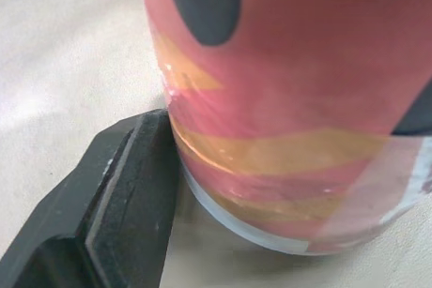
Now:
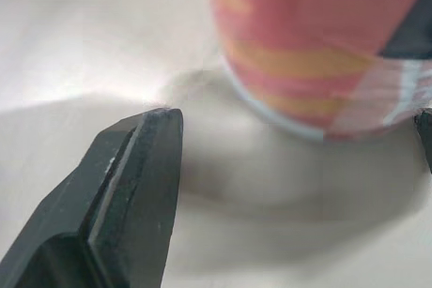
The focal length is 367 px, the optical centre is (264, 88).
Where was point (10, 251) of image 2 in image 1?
on the gripper
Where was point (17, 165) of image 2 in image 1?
out of view
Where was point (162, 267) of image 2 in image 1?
on the gripper
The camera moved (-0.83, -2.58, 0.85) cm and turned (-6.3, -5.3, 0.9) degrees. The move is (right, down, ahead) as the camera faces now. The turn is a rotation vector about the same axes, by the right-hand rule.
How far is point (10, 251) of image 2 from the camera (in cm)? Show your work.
Same point in image 1: it moves with the camera, so can't triangulate
Estimated depth ~ 5.4 cm
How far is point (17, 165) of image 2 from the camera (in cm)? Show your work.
Same point in image 1: out of view, so can't triangulate
Estimated depth ~ 9.8 cm
